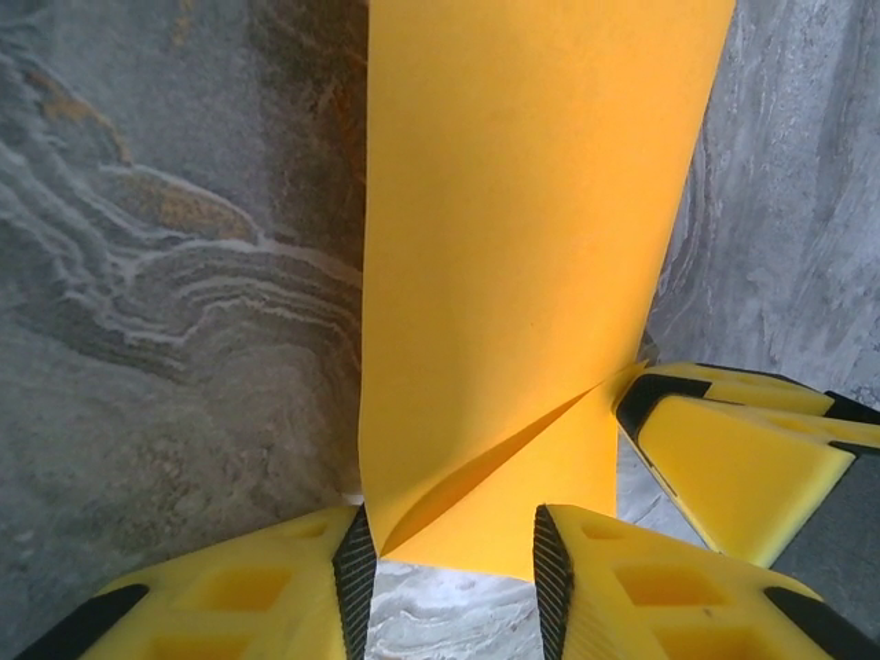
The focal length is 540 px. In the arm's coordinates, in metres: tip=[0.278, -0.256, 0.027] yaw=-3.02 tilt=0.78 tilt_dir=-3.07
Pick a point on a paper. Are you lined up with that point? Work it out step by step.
Paper: at (523, 248)
Going straight down, the gripper lands at: (407, 496)
Error right in the picture ~ 0.027 m
Error up in the picture ~ 0.042 m
Picture right, in the arm's axes = (cos(yaw), sin(yaw)) = (cos(-3.02), sin(-3.02)) = (-0.993, -0.121)
Picture up, in the arm's axes = (-sin(yaw), cos(yaw)) = (0.121, -0.993)
Move = error right * picture right + error up * picture up = 0.027 * (-0.993, -0.121) + 0.042 * (0.121, -0.993) = (-0.022, -0.045) m
Target = tip + move = (0.278, -0.256) + (-0.022, -0.045) = (0.256, -0.301) m
Length of the move = sqrt((-0.022)**2 + (-0.045)**2) = 0.050 m
Lined up (within 0.02 m)? 0.050 >= 0.02, so no
